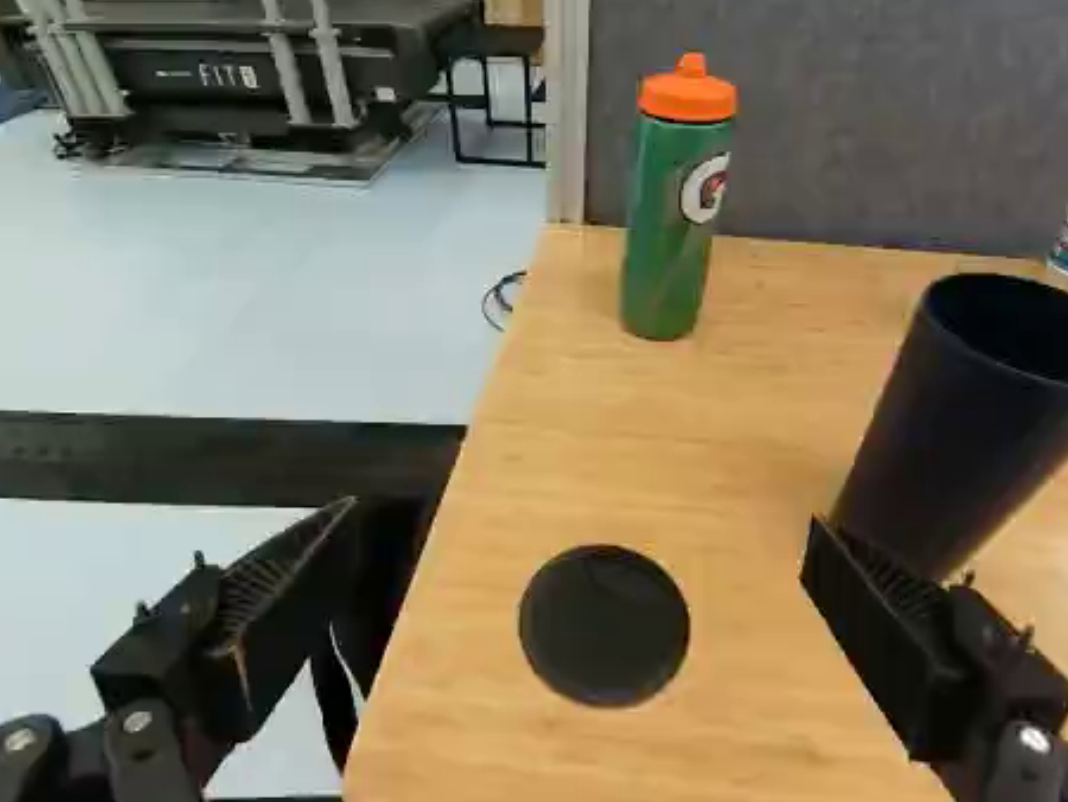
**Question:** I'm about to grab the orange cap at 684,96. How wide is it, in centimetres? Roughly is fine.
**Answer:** 7 cm

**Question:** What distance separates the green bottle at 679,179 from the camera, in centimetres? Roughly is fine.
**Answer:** 42 cm

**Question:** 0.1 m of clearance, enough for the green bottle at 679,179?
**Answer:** yes

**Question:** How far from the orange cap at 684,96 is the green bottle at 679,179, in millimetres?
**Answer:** 55 mm

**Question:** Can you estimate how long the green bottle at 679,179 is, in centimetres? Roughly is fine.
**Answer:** 22 cm

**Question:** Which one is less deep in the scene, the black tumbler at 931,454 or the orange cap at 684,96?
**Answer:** the black tumbler

